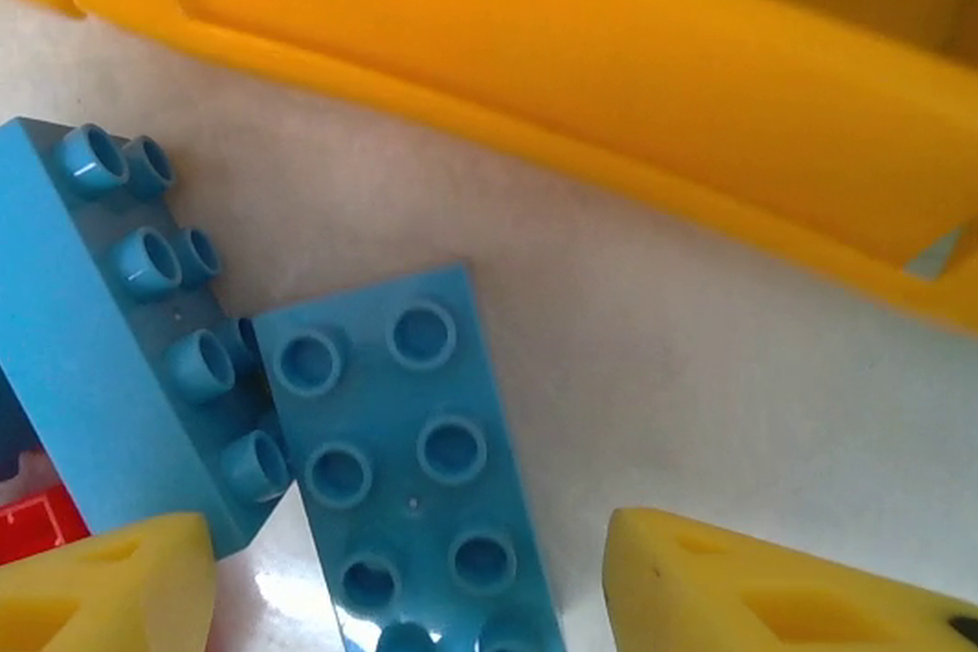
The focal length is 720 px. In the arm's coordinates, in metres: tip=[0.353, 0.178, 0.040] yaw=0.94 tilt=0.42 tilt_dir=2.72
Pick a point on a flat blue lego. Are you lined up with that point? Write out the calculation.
Flat blue lego: pixel (413, 504)
Spot straight below the gripper: (412, 518)
Error right in the image ≈ 0.000 m
Error up in the image ≈ 0.002 m
Image right, in the arm's axes = (cos(yaw), sin(yaw)) = (cos(0.94), sin(0.94)) = (0.590, 0.808)
Image up, in the arm's axes = (-sin(yaw), cos(yaw)) = (-0.808, 0.590)
Move = error right * image right + error up * image up = 0.000 * (0.590, 0.808) + 0.002 * (-0.808, 0.590) = (-0.002, 0.001) m
Target = tip + move = (0.353, 0.178) + (-0.002, 0.001) = (0.351, 0.179) m
Length of the move = sqrt((-0.002)^2 + 0.001^2) = 0.002 m
Lined up (within 0.02 m)? 0.002 < 0.02, so yes
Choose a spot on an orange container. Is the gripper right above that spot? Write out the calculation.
Orange container: pixel (551, 35)
Spot straight below the gripper: (412, 518)
Error right in the image ≈ 0.017 m
Error up in the image ≈ 0.060 m
Image right, in the arm's axes = (cos(yaw), sin(yaw)) = (cos(0.94), sin(0.94)) = (0.590, 0.808)
Image up, in the arm's axes = (-sin(yaw), cos(yaw)) = (-0.808, 0.590)
Move = error right * image right + error up * image up = 0.017 * (0.590, 0.808) + 0.060 * (-0.808, 0.590) = (-0.038, 0.049) m
Target = tip + move = (0.353, 0.178) + (-0.038, 0.049) = (0.315, 0.227) m
Length of the move = sqrt((-0.038)^2 + 0.049^2) = 0.062 m
Lined up (within 0.02 m)? 0.062 >= 0.02, so no
